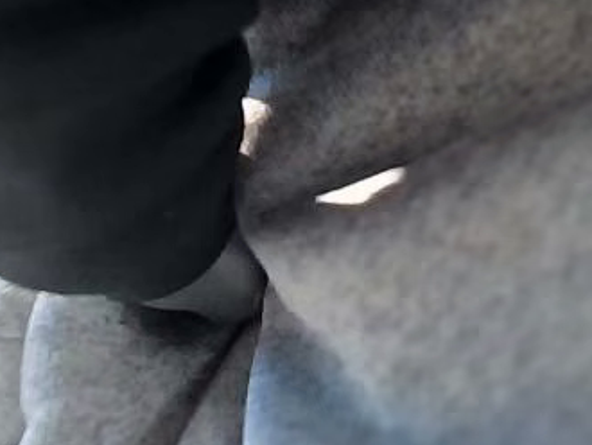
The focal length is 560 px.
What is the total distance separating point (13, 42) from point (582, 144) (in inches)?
2.89

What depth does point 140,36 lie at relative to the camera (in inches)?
2.71

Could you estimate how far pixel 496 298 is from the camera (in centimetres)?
8.2

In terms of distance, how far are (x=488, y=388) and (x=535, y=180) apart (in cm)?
3.0

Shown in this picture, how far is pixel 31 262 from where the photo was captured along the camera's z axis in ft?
0.276

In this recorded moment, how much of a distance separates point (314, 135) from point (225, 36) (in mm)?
19

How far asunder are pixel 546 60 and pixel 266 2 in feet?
0.138

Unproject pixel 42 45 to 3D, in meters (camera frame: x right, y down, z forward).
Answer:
(-0.029, -0.021, 0.067)

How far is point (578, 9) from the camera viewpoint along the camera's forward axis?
0.250ft

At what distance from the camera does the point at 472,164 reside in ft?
0.279

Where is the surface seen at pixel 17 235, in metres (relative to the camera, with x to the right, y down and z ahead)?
(-0.039, 0.002, 0.084)

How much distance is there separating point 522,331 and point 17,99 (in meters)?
0.072

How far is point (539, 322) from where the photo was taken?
7.8 centimetres

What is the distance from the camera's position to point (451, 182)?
0.086 m

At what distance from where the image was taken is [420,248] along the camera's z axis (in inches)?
3.41

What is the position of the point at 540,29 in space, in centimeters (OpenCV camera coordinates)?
(3.6, -2.8, 7.8)

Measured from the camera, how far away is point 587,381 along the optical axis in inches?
2.85
